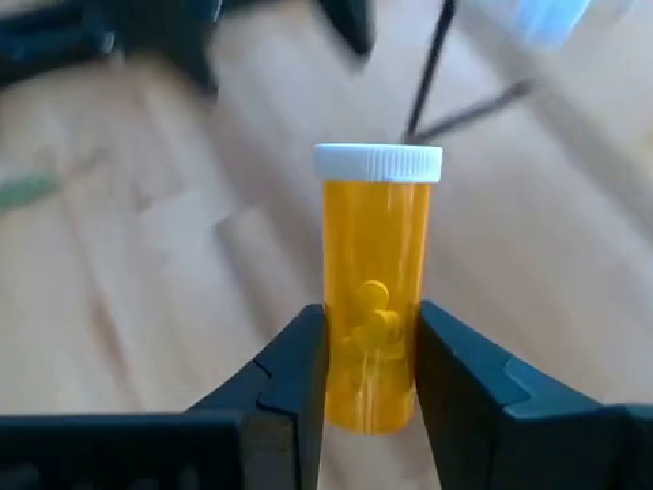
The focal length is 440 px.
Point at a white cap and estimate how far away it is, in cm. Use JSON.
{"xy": [400, 164], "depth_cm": 8.7}
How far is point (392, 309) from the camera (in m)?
0.10
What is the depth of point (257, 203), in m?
0.36
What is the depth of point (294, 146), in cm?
38.9
